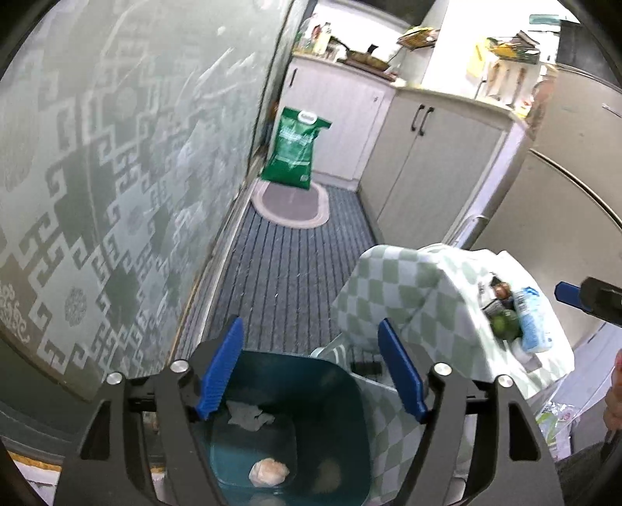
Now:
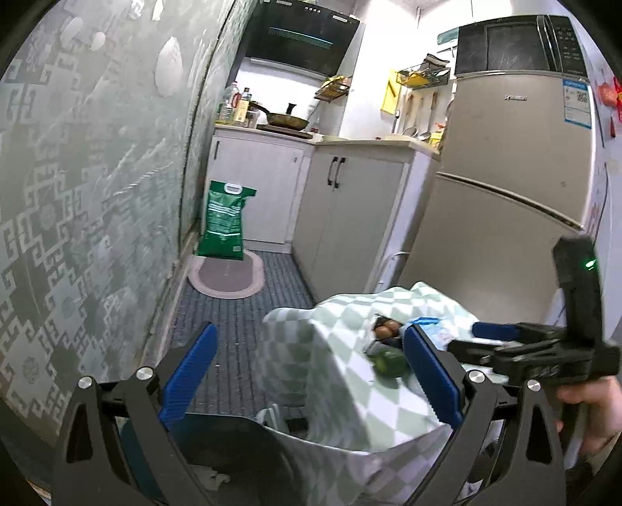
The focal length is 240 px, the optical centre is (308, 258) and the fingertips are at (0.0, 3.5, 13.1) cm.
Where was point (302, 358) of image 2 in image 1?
[413, 303]
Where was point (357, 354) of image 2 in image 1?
[479, 310]
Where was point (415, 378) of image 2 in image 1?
[518, 344]
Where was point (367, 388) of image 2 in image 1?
[491, 346]
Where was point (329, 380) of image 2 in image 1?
[453, 331]
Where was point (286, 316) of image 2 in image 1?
[399, 255]
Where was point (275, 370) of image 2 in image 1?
[371, 312]
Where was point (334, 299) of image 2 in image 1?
[443, 248]
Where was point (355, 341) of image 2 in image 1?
[476, 296]
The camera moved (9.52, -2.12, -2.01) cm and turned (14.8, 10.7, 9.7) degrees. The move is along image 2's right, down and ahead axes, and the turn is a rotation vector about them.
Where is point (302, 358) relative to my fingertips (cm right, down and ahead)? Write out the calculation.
In image 1: (413, 303)
Lens distortion: too large to triangulate
Depth ≈ 27.7 cm
Right of the camera ≈ -0.8 cm
Down from the camera ≈ 12.3 cm
Offset = (right, down, depth) - fingertips = (-0.8, 12.3, 27.7) - (0.0, 3.5, 13.1) = (-0.8, 8.8, 14.6) cm
Between the fingers? no
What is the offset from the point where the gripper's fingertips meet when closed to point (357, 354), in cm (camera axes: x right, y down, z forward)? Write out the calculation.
In image 1: (479, 310)
Lens distortion: too large to triangulate
Depth ≈ 22.3 cm
Right of the camera ≈ 4.9 cm
Down from the camera ≈ 9.7 cm
Offset = (right, down, depth) - fingertips = (4.9, 9.7, 22.3) - (0.0, 3.5, 13.1) = (4.9, 6.2, 9.2) cm
Between the fingers? no
